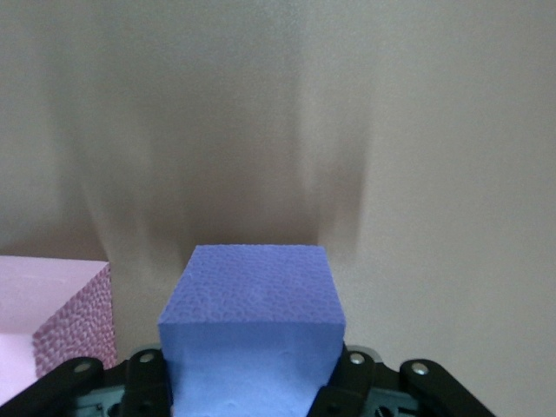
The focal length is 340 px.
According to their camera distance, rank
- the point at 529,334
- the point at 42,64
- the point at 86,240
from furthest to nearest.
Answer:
the point at 529,334
the point at 86,240
the point at 42,64

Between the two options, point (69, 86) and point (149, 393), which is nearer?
point (149, 393)

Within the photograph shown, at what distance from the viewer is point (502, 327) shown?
7.54 inches

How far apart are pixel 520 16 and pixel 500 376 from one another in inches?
7.66

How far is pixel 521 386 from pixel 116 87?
27.8 centimetres

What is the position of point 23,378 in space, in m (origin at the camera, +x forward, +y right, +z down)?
(0.115, -0.088, 0.057)

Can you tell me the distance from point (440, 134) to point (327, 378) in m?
0.12

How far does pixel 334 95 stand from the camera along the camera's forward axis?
0.501 feet

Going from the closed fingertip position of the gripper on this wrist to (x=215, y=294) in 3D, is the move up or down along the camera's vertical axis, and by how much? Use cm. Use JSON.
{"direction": "up", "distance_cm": 3.4}

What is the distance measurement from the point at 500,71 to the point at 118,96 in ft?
0.57

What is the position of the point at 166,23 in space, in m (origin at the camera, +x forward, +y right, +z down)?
(0.141, -0.048, -0.080)

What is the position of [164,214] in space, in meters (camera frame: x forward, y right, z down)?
(0.163, -0.056, 0.001)

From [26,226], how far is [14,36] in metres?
0.08

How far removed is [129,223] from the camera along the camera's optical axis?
6.46 inches

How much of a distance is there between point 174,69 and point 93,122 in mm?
44

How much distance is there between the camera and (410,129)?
15.9cm

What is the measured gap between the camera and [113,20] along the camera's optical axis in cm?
14.0

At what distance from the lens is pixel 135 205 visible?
0.16m

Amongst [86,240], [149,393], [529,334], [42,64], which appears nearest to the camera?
[149,393]

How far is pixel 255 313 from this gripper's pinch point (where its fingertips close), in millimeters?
63

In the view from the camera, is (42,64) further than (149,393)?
Yes

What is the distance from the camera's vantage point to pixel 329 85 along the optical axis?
15.1cm

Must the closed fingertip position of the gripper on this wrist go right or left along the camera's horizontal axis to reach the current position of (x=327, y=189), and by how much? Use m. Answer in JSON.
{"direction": "right", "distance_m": 0.033}

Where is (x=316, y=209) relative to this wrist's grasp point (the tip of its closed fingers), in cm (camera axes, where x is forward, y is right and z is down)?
(0.3, 2.8, -6.3)

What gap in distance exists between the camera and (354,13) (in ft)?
0.47

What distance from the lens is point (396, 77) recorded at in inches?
5.97

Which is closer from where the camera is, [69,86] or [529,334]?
[69,86]
